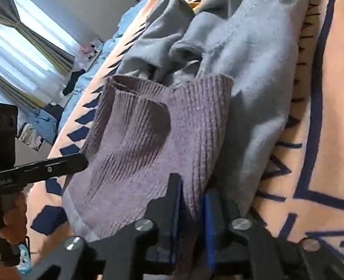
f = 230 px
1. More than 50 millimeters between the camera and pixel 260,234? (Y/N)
Y
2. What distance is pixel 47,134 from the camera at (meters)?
1.947 meters
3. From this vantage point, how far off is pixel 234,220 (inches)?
3.2 inches
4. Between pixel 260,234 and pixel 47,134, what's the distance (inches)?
88.3 inches
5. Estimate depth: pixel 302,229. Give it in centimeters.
9.0 centimeters
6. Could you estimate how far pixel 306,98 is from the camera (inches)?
4.8 inches
